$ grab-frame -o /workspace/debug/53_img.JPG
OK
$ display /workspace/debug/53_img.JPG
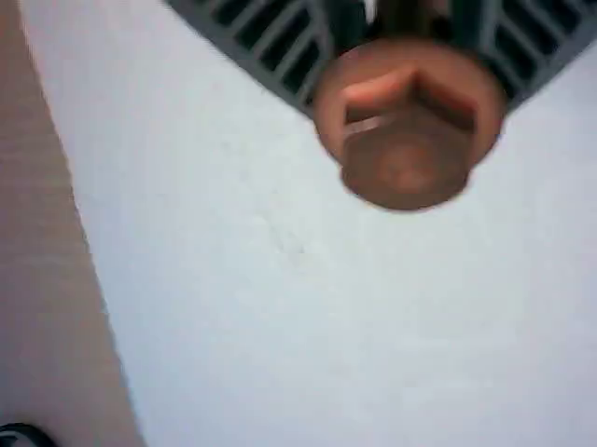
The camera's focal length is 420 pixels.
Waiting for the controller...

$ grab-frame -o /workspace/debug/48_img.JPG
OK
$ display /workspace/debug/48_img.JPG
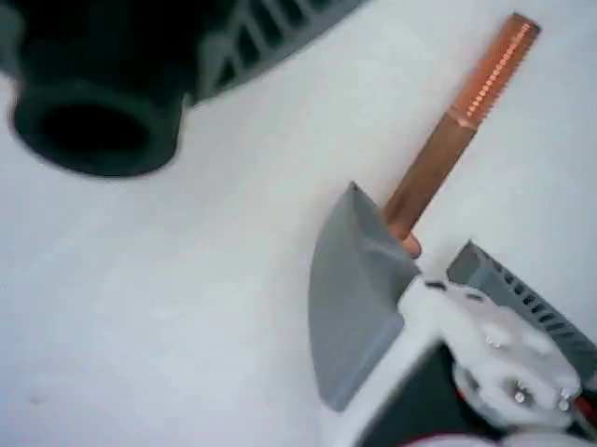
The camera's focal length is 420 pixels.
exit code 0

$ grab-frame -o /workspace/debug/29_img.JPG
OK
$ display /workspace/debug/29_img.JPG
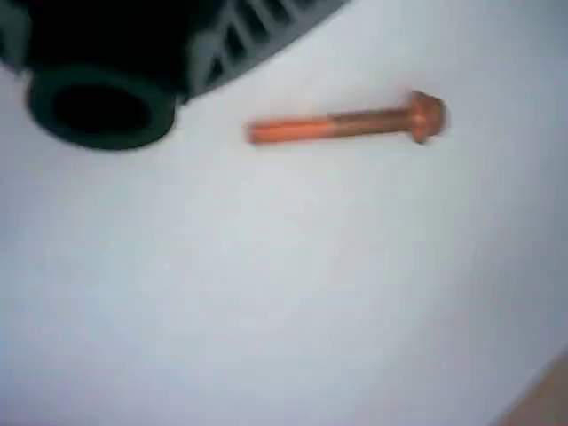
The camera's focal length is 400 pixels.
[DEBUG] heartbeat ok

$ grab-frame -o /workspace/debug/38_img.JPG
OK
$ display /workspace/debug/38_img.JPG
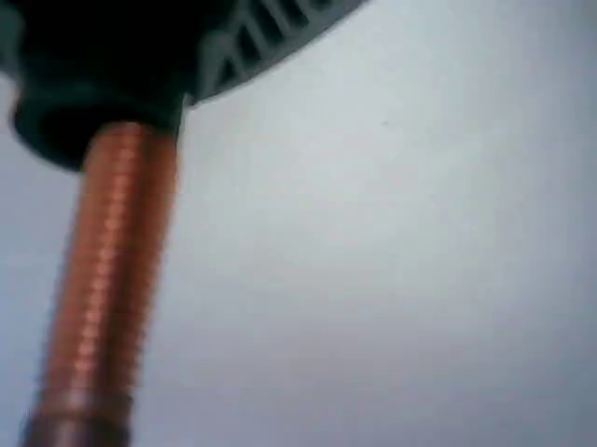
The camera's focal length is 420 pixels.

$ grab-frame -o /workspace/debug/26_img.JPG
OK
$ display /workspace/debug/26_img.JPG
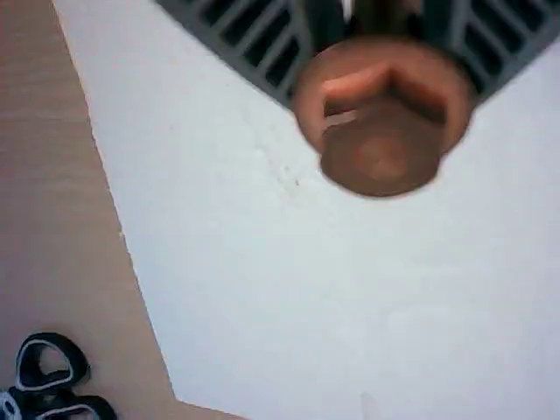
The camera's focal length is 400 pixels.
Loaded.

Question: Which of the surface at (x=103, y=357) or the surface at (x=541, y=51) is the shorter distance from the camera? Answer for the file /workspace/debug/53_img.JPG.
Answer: The surface at (x=541, y=51).

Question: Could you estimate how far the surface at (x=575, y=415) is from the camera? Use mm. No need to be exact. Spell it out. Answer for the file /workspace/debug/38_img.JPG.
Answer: One hundred ninety-five millimetres.

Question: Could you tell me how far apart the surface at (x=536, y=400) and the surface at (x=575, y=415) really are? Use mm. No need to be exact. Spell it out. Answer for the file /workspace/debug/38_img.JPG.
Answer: Nineteen millimetres.

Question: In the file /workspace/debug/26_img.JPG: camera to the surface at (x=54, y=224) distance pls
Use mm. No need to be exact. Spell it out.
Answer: Two hundred twelve millimetres.

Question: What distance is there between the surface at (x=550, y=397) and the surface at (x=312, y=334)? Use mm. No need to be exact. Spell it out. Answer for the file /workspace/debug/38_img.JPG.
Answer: One hundred fourteen millimetres.

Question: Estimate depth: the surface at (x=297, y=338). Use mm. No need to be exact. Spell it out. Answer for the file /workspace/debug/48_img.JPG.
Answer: Two hundred thirty-seven millimetres.

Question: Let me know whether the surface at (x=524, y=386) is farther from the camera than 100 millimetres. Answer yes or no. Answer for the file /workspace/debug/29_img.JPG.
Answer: Yes.

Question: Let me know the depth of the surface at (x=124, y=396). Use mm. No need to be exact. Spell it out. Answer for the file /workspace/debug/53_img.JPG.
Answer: Two hundred four millimetres.

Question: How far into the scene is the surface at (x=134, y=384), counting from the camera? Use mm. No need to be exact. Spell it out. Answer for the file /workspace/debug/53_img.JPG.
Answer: Two hundred four millimetres.

